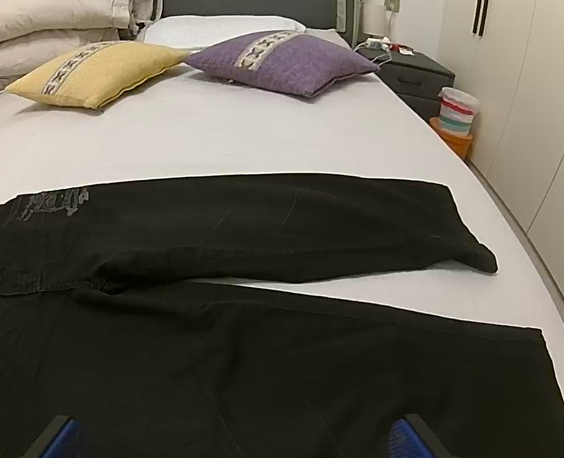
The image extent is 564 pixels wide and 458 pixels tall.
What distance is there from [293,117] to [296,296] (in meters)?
0.514

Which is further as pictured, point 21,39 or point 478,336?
point 21,39

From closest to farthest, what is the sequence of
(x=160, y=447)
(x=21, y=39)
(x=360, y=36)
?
(x=160, y=447) → (x=21, y=39) → (x=360, y=36)

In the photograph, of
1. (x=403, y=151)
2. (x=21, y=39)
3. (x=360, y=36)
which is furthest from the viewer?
(x=360, y=36)

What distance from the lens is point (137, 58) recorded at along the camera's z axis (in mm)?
908

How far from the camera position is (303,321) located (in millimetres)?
313

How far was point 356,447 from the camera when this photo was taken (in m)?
0.225

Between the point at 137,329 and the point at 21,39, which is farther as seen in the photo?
the point at 21,39

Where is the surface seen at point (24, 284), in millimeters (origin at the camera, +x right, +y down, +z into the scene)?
(-261, 45, 318)

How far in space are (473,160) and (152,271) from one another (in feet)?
6.244

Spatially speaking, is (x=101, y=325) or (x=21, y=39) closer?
(x=101, y=325)

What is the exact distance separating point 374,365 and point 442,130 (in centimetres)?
176.9

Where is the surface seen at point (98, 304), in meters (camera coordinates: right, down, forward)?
(-0.165, 0.064, 0.308)

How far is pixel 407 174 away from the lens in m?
0.602

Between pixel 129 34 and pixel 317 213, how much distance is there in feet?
4.592

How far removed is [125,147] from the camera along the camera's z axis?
0.635m

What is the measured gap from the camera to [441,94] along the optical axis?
5.685ft

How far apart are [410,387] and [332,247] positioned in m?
0.167

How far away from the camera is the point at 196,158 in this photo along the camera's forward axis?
1.956 feet

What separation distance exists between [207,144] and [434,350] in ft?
1.633

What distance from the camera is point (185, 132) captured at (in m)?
0.679

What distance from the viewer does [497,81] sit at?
1.516 m

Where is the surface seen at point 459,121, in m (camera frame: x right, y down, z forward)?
(0.878, -0.567, 1.692)
